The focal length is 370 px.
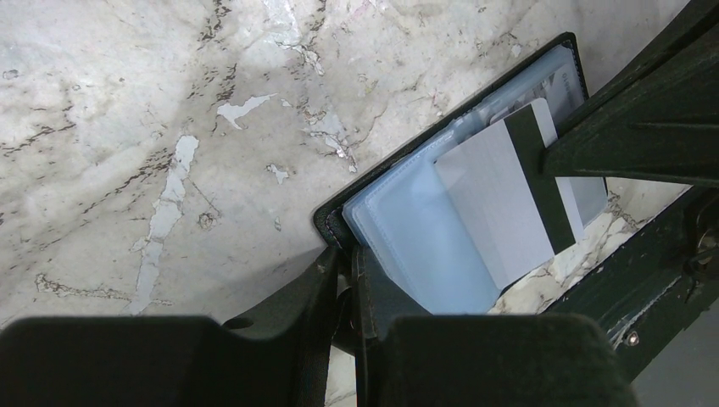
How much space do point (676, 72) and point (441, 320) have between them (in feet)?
0.496

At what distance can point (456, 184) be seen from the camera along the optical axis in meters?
0.164

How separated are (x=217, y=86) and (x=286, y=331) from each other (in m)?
0.090

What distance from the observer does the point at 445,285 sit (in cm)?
17.3

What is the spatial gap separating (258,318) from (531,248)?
148 millimetres

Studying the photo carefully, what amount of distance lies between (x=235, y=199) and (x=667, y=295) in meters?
0.332

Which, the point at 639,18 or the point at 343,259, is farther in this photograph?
the point at 639,18

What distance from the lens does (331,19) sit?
13.2 cm

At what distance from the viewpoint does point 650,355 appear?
0.966ft

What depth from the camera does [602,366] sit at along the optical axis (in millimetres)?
31

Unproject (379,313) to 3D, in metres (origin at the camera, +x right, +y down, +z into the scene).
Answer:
(0.004, 0.023, 0.080)

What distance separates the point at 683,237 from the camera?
282 millimetres

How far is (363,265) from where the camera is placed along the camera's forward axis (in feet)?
0.392

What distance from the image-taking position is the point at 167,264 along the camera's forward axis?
0.410 ft

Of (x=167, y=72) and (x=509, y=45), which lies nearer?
(x=167, y=72)

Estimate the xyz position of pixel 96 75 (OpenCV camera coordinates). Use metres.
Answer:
(-0.078, -0.039, 0.106)

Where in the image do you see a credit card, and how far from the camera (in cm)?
(498, 199), 17.0 cm

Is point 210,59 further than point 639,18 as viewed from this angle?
No

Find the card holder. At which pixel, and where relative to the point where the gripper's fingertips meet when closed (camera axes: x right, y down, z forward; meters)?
(407,233), offset (0.026, -0.008, 0.009)
